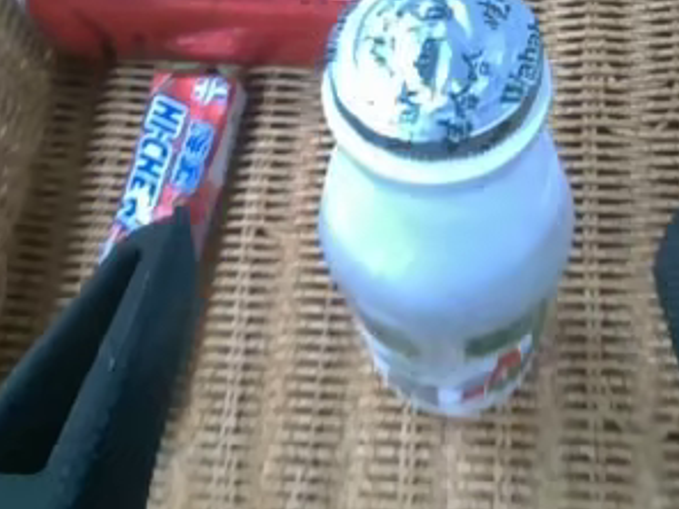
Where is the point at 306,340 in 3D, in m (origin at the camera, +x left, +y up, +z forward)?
(0.011, -0.029, 0.248)

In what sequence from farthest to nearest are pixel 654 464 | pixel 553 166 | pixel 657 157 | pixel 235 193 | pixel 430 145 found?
1. pixel 235 193
2. pixel 657 157
3. pixel 654 464
4. pixel 553 166
5. pixel 430 145

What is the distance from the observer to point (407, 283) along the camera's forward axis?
0.133 m

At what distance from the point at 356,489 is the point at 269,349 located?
2.13 inches

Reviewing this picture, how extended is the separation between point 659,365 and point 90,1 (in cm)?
21.9

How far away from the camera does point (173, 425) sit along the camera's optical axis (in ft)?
0.805

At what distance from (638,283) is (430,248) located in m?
0.140

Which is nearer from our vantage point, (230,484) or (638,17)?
(230,484)

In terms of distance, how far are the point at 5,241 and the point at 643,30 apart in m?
0.243

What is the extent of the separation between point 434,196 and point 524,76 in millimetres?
22

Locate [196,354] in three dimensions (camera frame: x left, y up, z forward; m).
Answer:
(0.048, -0.034, 0.253)

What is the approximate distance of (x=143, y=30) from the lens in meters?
0.257

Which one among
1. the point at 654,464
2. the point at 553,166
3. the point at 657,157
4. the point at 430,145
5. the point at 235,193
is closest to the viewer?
the point at 430,145

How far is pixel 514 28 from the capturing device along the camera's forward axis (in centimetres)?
10.7

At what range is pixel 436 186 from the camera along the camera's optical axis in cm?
10.9

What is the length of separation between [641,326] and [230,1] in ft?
0.552

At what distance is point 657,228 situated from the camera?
0.244 metres

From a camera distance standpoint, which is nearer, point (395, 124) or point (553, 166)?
point (395, 124)

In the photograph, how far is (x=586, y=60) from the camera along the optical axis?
0.268 metres

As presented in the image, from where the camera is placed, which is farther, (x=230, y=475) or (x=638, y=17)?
(x=638, y=17)

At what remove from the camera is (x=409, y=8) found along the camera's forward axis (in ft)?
0.359

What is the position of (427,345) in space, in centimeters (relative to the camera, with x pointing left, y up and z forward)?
(-1.8, -1.8, 14.9)

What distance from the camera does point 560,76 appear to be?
0.269 meters
